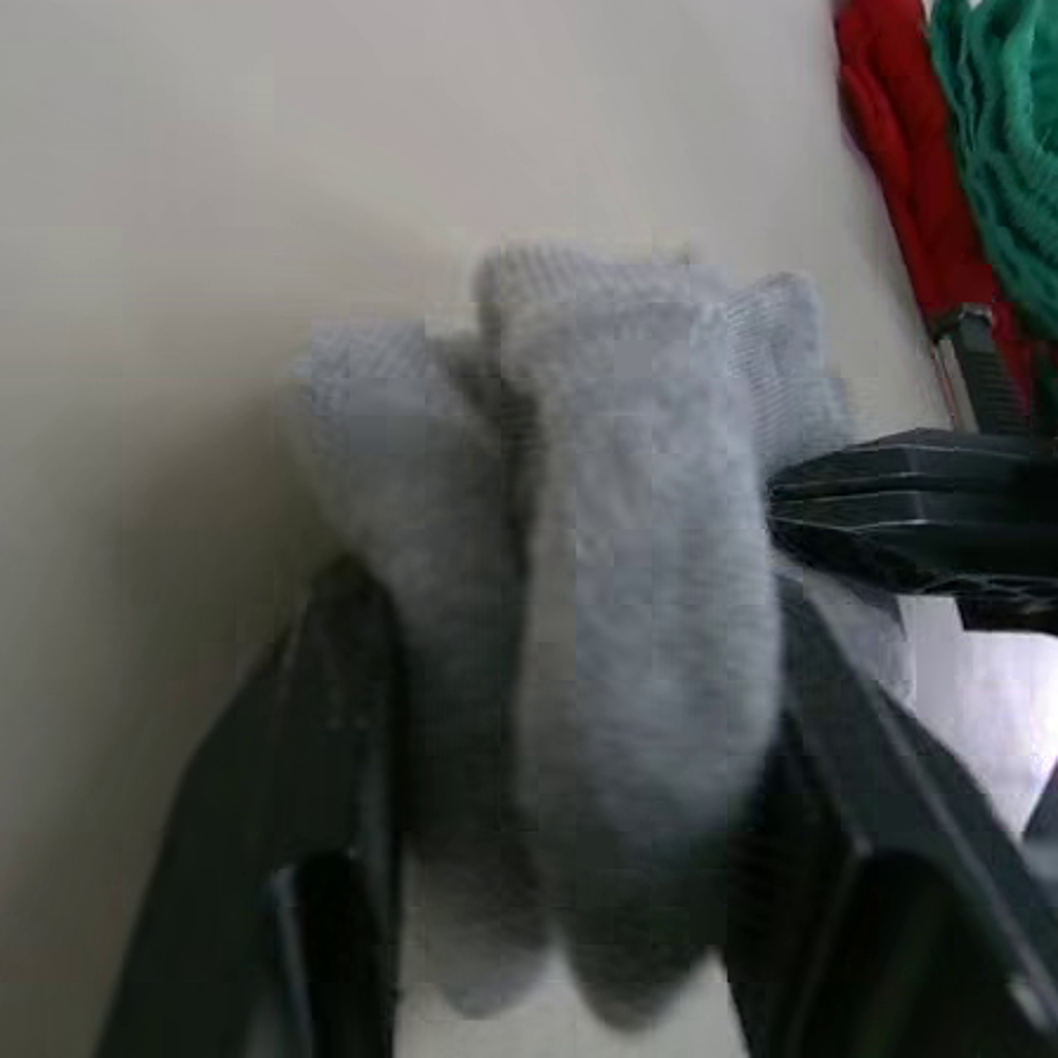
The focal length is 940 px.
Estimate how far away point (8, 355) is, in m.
0.084
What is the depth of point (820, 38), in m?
0.309
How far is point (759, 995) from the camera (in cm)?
6.2
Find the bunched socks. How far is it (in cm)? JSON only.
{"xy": [615, 610], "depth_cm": 6.3}
